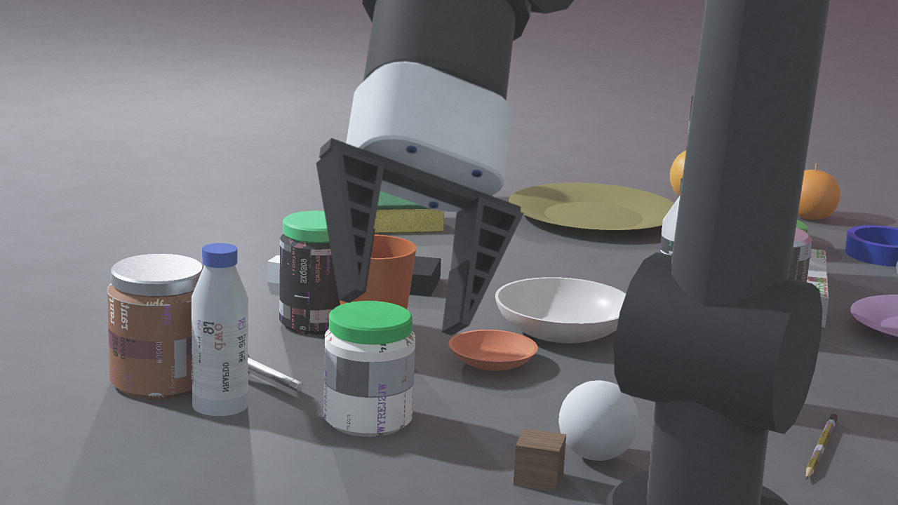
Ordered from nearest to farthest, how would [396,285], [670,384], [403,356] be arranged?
[670,384] → [403,356] → [396,285]

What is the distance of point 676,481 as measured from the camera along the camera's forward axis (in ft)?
3.59

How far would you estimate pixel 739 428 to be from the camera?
1072 mm

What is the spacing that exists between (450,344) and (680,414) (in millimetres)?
428

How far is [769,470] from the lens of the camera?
50.41 inches

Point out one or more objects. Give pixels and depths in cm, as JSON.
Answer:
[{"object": "bowl", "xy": [492, 349], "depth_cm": 150.7}, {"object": "pencil", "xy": [821, 445], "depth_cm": 131.5}]

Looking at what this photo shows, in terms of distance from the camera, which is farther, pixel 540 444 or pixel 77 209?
pixel 77 209

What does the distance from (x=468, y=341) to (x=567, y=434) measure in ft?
0.86

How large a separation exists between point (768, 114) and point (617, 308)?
59.0 cm

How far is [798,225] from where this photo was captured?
190.7 centimetres

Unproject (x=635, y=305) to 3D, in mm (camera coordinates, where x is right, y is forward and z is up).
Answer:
(130, 1071, -37)

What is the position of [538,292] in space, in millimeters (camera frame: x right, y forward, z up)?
(95, 1623, -42)

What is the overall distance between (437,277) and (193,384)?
424 millimetres

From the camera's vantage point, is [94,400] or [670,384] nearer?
[670,384]

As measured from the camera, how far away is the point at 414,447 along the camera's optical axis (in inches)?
50.93

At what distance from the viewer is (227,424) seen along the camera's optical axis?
132.1cm

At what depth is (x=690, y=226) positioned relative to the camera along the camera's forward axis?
1.05 meters

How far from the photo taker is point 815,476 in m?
1.27
